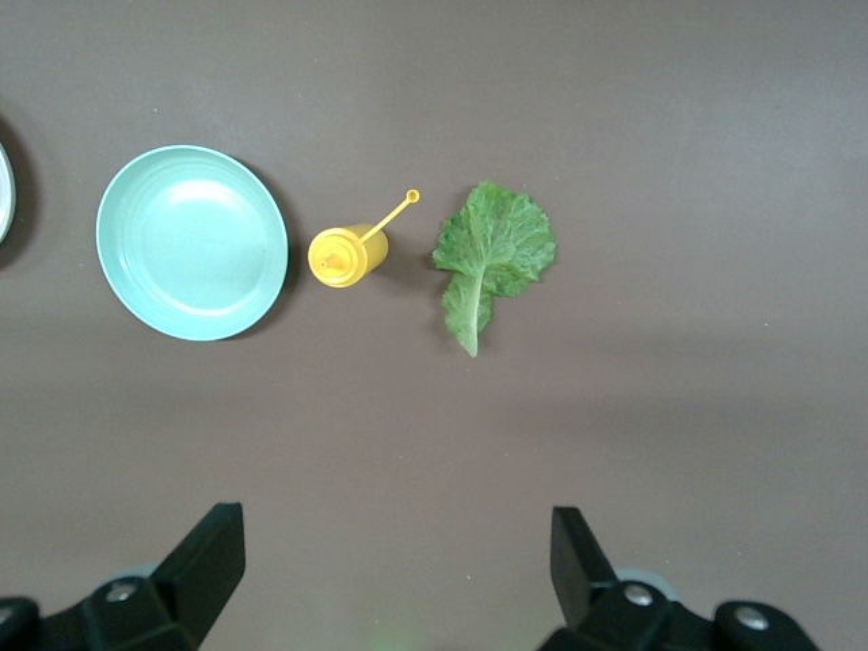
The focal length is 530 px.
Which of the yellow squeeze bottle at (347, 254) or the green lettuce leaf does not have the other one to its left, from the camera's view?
the yellow squeeze bottle

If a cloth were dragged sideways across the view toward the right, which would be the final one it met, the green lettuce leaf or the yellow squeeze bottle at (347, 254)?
the green lettuce leaf

